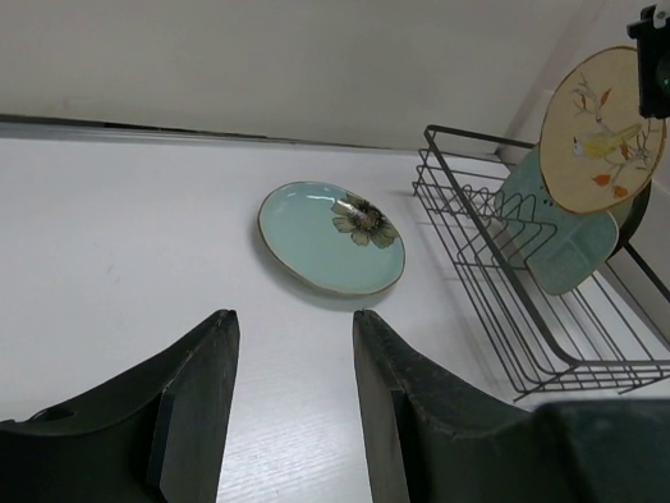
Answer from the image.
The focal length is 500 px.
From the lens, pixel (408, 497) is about 6.6cm away.
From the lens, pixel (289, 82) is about 74.7cm away.
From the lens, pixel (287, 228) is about 64.0cm away.
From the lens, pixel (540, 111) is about 98.2cm away.
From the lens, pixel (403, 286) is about 64.8cm away.
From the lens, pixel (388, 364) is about 9.8cm away.
